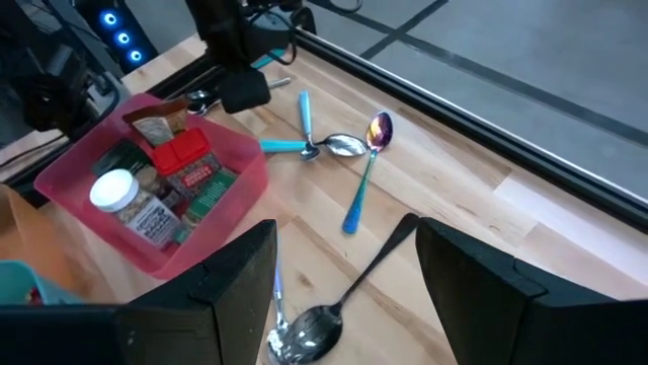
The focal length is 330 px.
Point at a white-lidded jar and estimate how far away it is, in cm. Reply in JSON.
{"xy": [114, 190], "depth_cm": 32.7}
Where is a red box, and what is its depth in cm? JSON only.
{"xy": [180, 155], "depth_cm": 37.6}
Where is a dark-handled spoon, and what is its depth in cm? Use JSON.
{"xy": [315, 324], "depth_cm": 31.7}
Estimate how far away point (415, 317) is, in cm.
32.2
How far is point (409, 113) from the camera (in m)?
0.47
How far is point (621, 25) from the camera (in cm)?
175.2
